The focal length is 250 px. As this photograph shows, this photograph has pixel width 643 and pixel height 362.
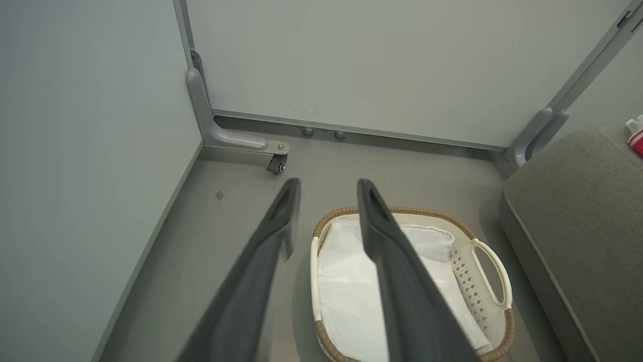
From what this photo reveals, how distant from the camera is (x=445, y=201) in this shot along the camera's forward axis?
69.1 cm

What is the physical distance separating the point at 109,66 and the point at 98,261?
24.0 cm

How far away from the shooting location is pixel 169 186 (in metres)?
0.45

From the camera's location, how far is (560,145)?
19.04 inches

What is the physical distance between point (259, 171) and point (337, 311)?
1.324 ft

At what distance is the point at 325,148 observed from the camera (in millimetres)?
764

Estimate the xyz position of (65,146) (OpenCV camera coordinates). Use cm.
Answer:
(-26.2, -2.6, 23.4)

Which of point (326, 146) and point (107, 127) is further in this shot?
point (326, 146)

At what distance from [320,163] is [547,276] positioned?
55.8cm

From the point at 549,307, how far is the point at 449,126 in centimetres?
49.2

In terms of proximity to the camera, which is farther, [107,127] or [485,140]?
[485,140]

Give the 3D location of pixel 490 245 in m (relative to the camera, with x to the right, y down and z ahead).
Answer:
(0.414, 0.183, 0.609)

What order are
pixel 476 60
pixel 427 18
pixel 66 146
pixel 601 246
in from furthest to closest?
1. pixel 476 60
2. pixel 427 18
3. pixel 601 246
4. pixel 66 146

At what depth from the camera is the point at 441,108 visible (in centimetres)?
69.1

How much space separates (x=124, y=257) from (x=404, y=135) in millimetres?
718

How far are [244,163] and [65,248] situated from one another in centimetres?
44.2

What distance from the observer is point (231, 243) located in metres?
0.52

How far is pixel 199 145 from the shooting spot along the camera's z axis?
1.890 ft

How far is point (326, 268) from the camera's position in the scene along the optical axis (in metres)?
0.44

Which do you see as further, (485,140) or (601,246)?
(485,140)

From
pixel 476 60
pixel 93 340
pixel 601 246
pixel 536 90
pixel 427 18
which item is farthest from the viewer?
pixel 536 90

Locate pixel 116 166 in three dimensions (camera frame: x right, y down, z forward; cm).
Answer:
(-27.2, -0.8, 31.1)

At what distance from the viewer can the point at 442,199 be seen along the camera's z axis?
694mm
